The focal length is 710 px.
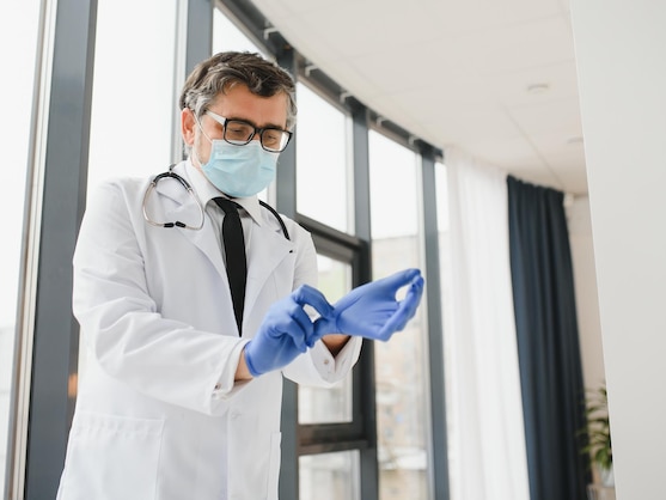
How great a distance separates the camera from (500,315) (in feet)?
15.1

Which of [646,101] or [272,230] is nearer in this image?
[272,230]

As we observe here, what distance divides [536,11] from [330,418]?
2014 millimetres

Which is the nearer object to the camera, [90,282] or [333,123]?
[90,282]

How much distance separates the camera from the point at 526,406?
4.59 m

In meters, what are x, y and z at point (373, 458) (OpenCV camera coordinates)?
(0.21, 1.06, 3.61)

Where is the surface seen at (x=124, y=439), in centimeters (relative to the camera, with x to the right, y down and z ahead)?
(-33, 30, 112)

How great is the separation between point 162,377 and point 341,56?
2.46m

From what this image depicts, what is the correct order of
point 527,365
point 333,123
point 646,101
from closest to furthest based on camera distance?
point 646,101 < point 333,123 < point 527,365

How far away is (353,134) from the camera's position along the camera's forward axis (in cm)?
390

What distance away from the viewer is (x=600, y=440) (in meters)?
4.58

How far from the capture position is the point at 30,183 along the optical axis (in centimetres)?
185

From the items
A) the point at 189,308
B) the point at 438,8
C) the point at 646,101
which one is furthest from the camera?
the point at 438,8

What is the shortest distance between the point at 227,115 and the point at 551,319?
421 cm

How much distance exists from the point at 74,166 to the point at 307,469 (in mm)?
1887

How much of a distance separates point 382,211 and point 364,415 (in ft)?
3.93

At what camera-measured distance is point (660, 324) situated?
62.9 inches

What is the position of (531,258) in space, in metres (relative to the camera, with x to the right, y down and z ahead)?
(1.38, 0.06, 5.00)

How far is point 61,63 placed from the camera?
1.94 m

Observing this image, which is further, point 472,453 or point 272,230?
point 472,453

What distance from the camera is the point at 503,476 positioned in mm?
4208

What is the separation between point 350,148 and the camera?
390 centimetres

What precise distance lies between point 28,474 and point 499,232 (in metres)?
3.58
